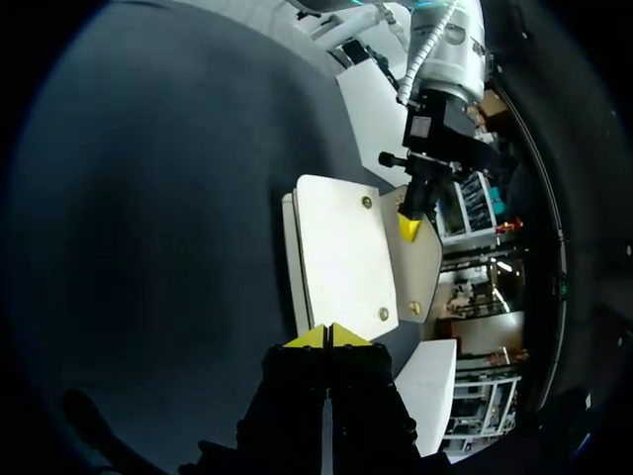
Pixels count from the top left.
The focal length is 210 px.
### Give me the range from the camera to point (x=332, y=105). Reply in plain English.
Point (x=332, y=105) is at a depth of 45.3 centimetres.

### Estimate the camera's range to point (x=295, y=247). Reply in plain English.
The z-distance from the camera to point (x=295, y=247) is 20.3 centimetres.

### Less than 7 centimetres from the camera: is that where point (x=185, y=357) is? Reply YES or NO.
NO

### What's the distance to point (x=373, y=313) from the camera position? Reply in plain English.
The distance between the lens and point (x=373, y=313) is 24.0 centimetres.

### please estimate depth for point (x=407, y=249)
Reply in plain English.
The range from the camera to point (x=407, y=249) is 27.1 centimetres.

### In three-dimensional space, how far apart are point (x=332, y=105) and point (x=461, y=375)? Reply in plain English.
Straight-line distance, point (x=332, y=105) to point (x=461, y=375): 305.9 centimetres.

